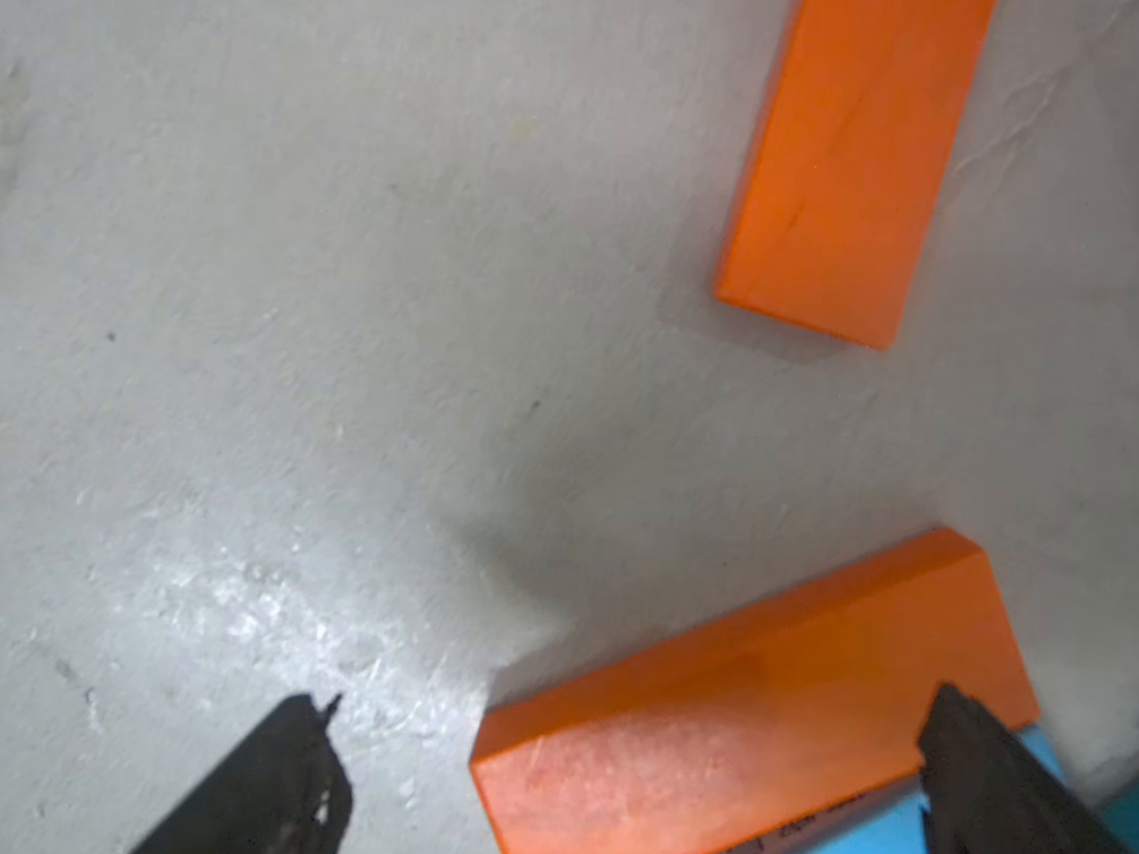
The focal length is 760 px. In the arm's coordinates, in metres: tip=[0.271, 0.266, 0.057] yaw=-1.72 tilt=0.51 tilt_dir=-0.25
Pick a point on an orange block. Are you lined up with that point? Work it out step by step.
Orange block: pixel (750, 720)
Spot straight below the gripper: (622, 650)
Offset right in the image ≈ 0.020 m
Offset up in the image ≈ -0.008 m
Image right, in the arm's axes = (cos(yaw), sin(yaw)) = (cos(-1.72), sin(-1.72)) = (-0.149, -0.989)
Image up, in the arm's axes = (-sin(yaw), cos(yaw)) = (0.989, -0.149)
Move = offset right · image right + offset up · image up = 0.020 · (-0.149, -0.989) + (-0.008) · (0.989, -0.149) = (-0.011, -0.019) m
New position = tip + move = (0.271, 0.266) + (-0.011, -0.019) = (0.260, 0.247) m
Distance to move = √((-0.011)² + (-0.019)²) = 0.022 m
Lined up (within 0.02 m)? 0.022 ≥ 0.02, so no
